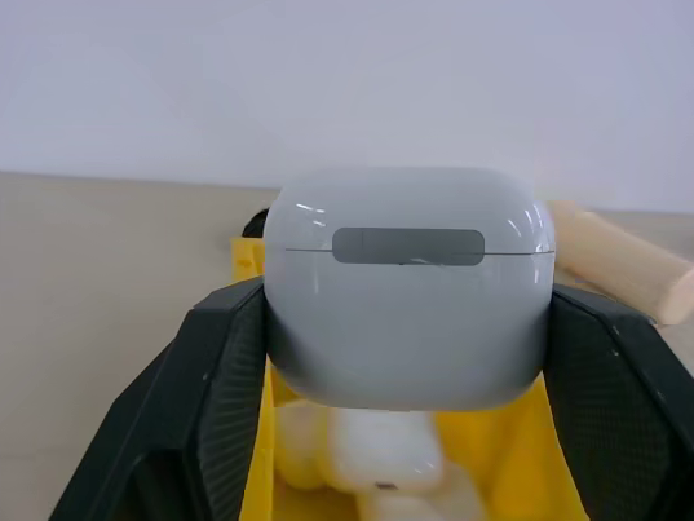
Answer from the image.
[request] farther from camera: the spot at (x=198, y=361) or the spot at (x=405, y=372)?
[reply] The spot at (x=405, y=372).
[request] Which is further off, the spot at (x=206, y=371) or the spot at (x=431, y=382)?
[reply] The spot at (x=431, y=382).
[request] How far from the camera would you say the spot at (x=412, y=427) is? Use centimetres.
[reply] 21.8 cm.
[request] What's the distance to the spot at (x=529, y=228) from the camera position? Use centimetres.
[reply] 8.3 cm.
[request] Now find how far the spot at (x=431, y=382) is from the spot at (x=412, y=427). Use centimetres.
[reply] 14.0 cm.
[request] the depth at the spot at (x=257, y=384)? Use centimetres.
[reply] 8.6 cm.
